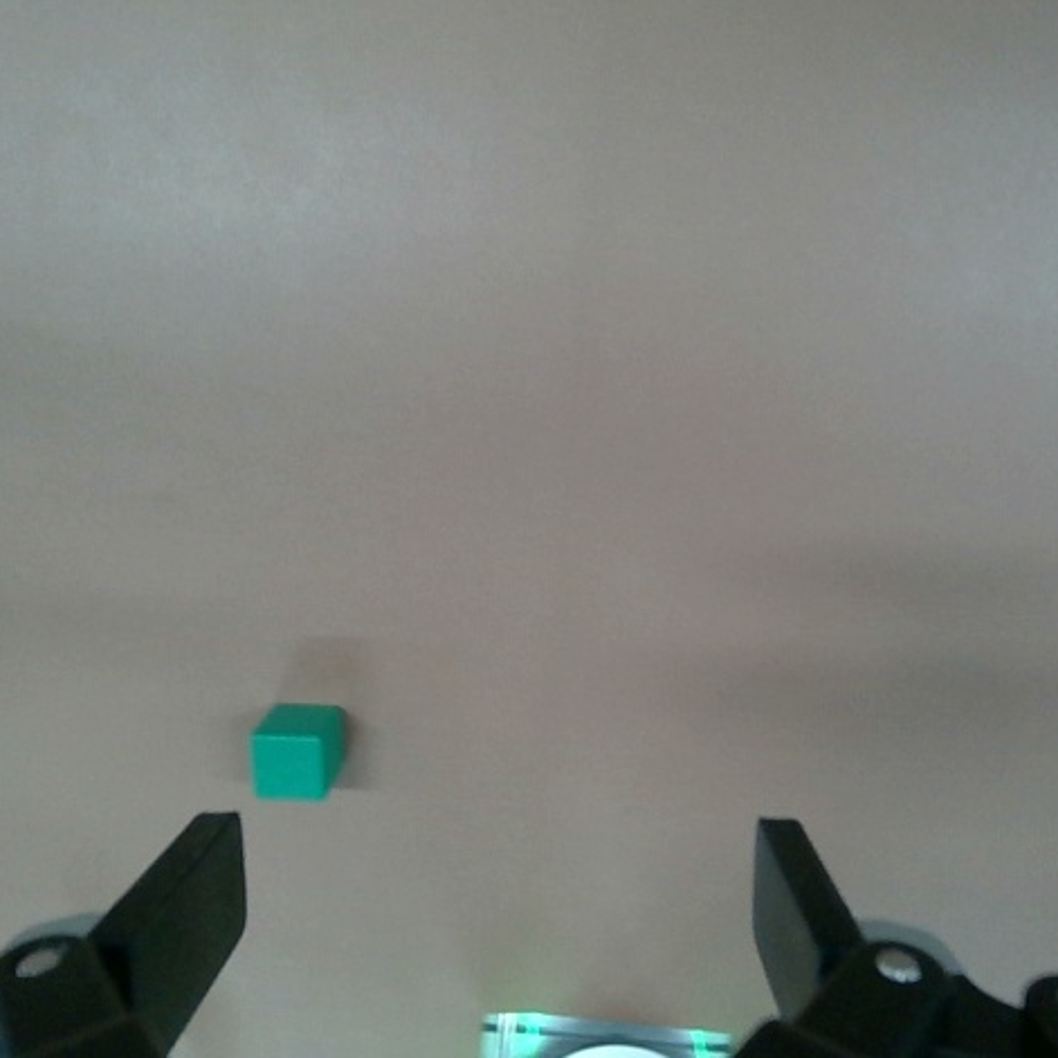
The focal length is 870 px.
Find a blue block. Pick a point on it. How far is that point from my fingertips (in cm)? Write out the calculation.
Where the fingertips would meet: at (510, 838), depth ≈ 16.4 cm
Blue block: at (299, 742), depth ≈ 58.1 cm
Forward = object depth - fingertip depth = 58.1 - 16.4 = 41.7 cm
Right of the fingertips ≈ -16.8 cm
Down from the fingertips ≈ 8.8 cm
Straight-line distance = sqrt(forward^2 + right^2 + down^2) = sqrt(41.7^2 + (-16.8)^2 + 8.8^2) = 45.8 cm
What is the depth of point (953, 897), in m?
0.650
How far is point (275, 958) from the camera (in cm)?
67.7
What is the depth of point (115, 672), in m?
0.623
